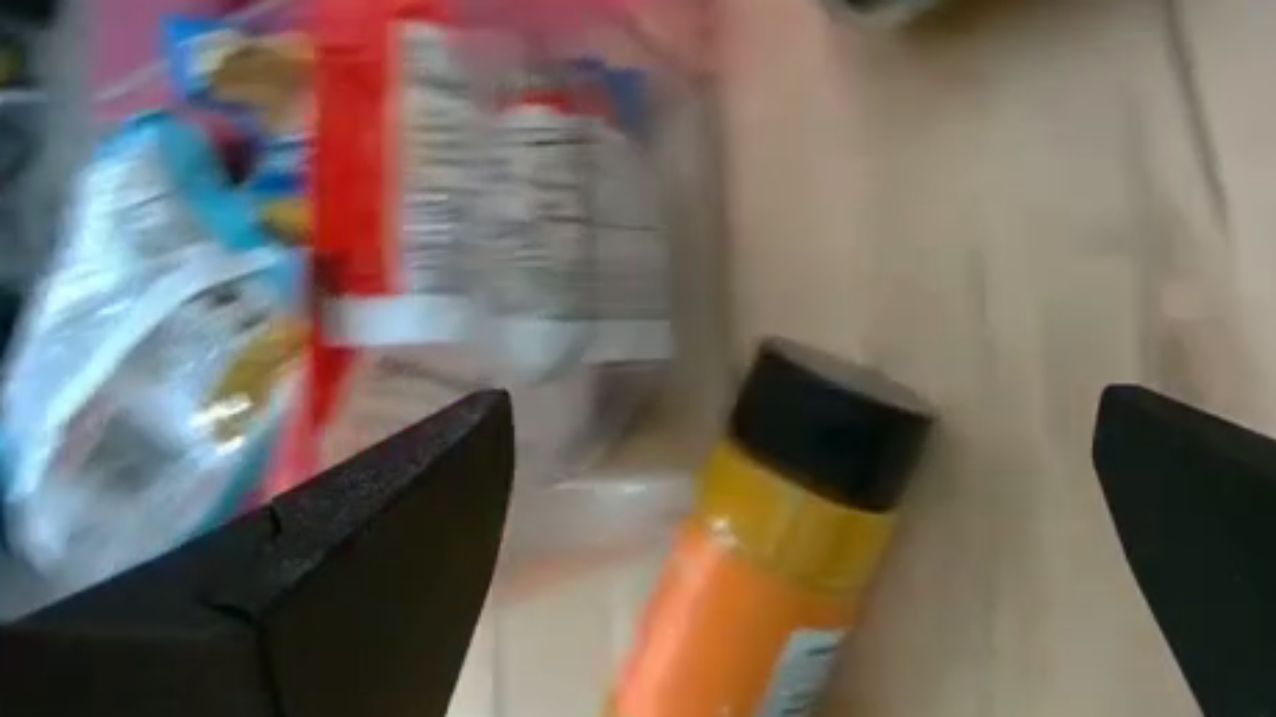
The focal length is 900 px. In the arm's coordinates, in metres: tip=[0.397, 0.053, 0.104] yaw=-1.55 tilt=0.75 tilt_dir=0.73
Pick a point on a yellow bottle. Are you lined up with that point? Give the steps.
Yellow bottle: at (757, 596)
Spot straight below the gripper: (1040, 434)
Offset right in the image ≈ -0.051 m
Offset up in the image ≈ -0.034 m
Image right, in the arm's axes = (cos(yaw), sin(yaw)) = (cos(-1.55), sin(-1.55)) = (0.021, -1.000)
Image up, in the arm's axes = (-sin(yaw), cos(yaw)) = (1.000, 0.021)
Move = offset right · image right + offset up · image up = -0.051 · (0.021, -1.000) + (-0.034) · (1.000, 0.021) = (-0.035, 0.050) m
New position = tip + move = (0.397, 0.053) + (-0.035, 0.050) = (0.362, 0.103) m
Length of the move = √((-0.035)² + 0.050²) = 0.061 m
Lined up (within 0.02 m)? 0.061 ≥ 0.02, so no
